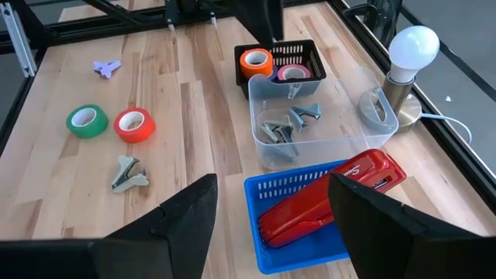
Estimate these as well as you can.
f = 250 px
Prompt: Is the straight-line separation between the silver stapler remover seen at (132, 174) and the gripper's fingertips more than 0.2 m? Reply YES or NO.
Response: YES

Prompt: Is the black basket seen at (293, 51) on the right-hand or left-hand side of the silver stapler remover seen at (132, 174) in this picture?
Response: right

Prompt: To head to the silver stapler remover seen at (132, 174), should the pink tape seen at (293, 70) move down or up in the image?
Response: down

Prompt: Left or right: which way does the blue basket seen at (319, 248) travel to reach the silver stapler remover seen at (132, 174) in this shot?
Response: left

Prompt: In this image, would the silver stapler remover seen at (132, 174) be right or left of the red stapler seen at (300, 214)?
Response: left

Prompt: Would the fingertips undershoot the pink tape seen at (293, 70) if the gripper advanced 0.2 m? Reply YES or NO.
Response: YES

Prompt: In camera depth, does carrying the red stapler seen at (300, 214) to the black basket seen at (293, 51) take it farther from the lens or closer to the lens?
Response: farther

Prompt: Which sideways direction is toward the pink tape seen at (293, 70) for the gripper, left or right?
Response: right

